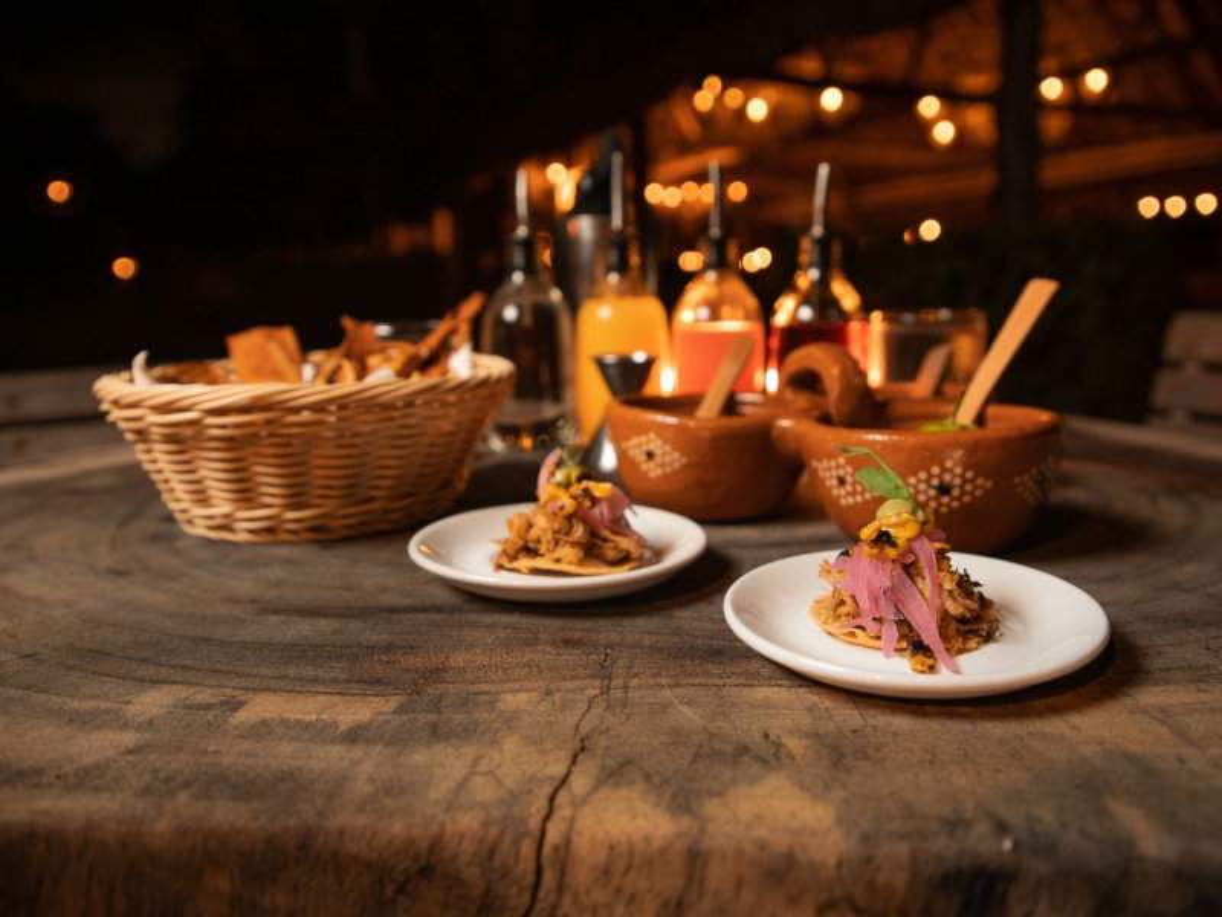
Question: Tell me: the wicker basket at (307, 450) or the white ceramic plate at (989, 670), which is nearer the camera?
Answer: white ceramic plate

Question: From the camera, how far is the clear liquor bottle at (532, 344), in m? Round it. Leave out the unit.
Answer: 1.02

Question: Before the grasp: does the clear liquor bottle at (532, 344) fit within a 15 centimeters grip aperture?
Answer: Yes

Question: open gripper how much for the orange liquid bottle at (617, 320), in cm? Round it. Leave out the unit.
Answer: 6

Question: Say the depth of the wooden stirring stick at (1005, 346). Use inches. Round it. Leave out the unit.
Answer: 27

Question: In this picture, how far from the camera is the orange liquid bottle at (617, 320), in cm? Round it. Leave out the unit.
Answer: 92

